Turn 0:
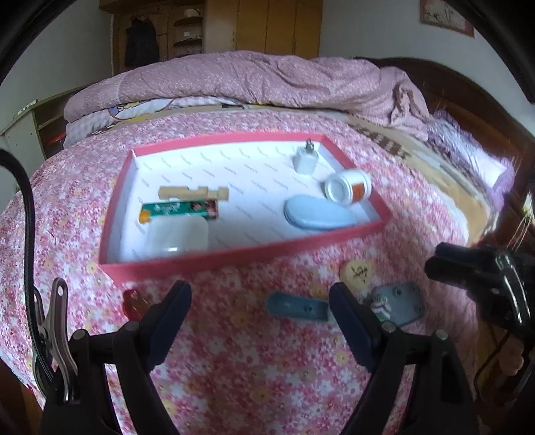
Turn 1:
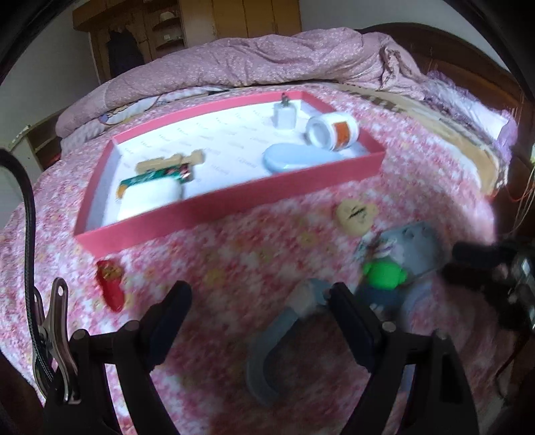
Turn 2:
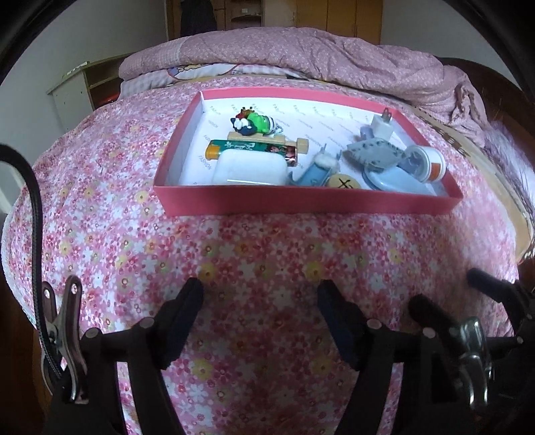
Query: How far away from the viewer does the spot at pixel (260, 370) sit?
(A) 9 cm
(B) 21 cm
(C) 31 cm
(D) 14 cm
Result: (A)
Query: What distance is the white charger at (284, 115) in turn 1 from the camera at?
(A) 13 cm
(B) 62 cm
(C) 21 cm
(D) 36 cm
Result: (C)
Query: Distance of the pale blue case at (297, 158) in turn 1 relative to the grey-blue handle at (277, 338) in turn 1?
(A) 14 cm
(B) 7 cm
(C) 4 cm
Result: (A)
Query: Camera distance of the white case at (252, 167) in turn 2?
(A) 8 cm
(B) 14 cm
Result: (B)
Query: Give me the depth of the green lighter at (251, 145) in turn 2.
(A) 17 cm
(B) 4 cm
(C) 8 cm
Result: (A)
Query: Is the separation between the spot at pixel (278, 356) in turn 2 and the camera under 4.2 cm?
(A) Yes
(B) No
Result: (B)
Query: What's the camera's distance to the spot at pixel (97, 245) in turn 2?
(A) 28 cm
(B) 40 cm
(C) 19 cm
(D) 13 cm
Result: (D)
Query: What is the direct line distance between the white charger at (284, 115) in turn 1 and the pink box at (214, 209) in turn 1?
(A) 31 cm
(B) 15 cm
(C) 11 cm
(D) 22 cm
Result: (B)
